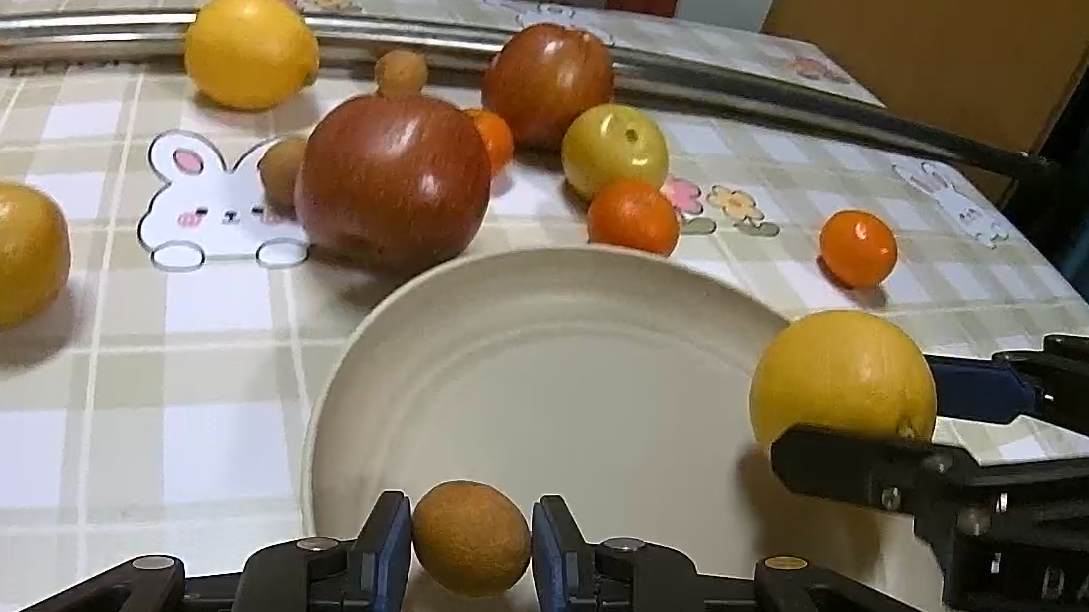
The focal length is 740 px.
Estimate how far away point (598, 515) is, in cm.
20.4
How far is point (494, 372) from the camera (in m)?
0.230
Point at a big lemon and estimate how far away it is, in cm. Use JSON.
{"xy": [251, 53], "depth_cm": 29.5}
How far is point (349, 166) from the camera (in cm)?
22.1
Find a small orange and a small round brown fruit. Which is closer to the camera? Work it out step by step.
Small orange: pixel (633, 215), depth ≈ 27.8 cm
Small round brown fruit: pixel (472, 539), depth ≈ 14.1 cm
Compare the depths: 14.1 < 27.8
Answer: small round brown fruit
